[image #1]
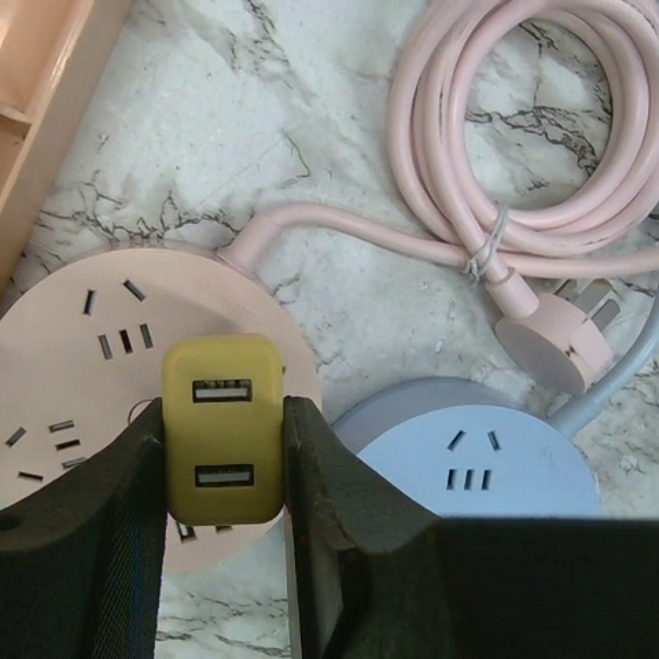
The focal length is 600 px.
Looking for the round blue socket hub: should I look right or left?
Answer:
right
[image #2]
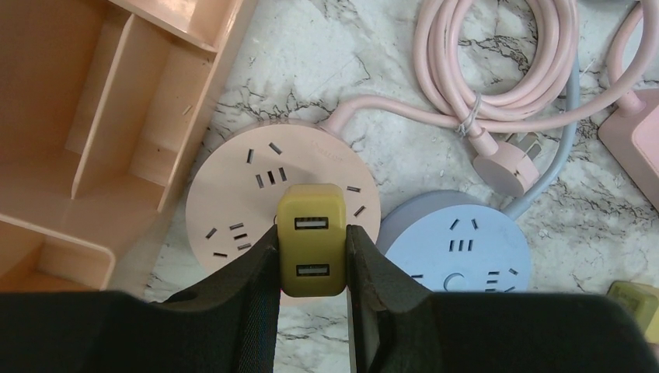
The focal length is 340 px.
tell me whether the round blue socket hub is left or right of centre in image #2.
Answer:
right
